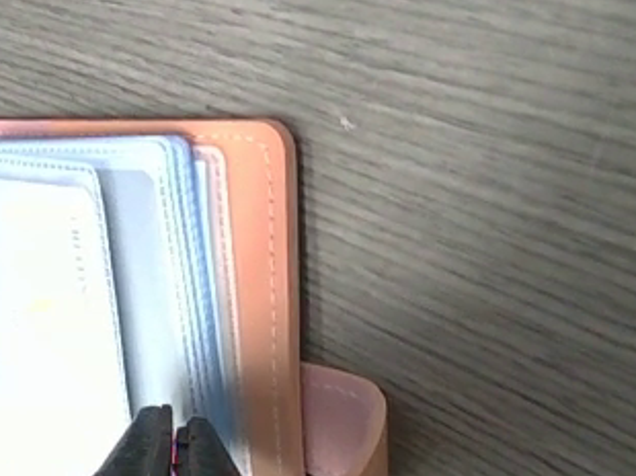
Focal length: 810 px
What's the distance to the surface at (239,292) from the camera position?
136 mm.

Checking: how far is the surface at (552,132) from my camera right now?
106 mm.

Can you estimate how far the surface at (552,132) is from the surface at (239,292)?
56 mm.

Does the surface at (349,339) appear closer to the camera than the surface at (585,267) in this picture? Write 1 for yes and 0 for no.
0

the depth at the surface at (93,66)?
151 mm.

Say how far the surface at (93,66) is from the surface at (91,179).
23 mm.

